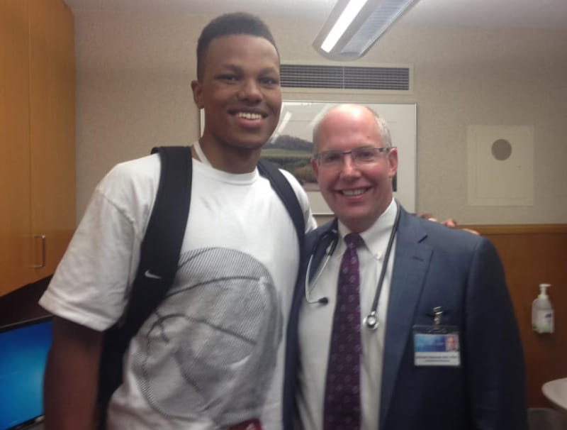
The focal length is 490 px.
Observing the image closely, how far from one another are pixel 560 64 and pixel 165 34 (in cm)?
234

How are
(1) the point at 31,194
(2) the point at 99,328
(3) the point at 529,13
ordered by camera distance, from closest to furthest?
(2) the point at 99,328 < (1) the point at 31,194 < (3) the point at 529,13

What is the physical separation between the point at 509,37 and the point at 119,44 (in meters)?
2.25

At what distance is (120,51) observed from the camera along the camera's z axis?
8.71 ft

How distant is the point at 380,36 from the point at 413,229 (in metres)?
1.04

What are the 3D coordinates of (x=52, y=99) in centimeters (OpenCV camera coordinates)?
(-106, -53, 226)

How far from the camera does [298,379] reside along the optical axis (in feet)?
4.69

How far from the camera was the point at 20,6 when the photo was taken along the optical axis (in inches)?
75.0

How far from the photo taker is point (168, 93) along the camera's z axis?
2693mm

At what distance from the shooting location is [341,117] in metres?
1.45

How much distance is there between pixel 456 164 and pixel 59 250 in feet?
7.22

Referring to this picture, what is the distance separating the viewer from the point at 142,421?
1.17 meters

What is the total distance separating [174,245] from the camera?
1.16m

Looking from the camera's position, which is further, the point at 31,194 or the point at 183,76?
the point at 183,76

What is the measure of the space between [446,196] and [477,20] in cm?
100

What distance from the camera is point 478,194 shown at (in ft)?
9.55

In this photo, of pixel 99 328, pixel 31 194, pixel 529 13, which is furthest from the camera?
pixel 529 13

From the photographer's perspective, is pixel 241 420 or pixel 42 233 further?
pixel 42 233

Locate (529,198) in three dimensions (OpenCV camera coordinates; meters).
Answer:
(1.48, -0.10, 2.96)

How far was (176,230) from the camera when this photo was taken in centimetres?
117

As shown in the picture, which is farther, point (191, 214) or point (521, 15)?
point (521, 15)

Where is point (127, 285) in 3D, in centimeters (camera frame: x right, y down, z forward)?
(-37, 17, 117)

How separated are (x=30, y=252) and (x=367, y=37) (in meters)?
1.67
